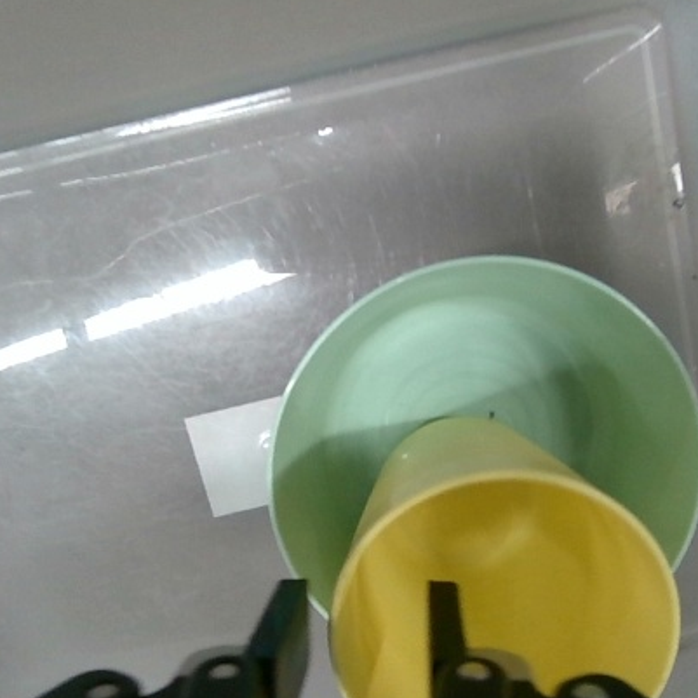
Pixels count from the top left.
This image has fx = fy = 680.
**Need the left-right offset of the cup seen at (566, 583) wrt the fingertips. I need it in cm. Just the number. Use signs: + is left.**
-5.7

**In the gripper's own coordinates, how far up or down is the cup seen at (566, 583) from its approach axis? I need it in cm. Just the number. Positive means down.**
-0.3

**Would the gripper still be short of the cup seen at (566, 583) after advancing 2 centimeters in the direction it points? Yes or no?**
yes

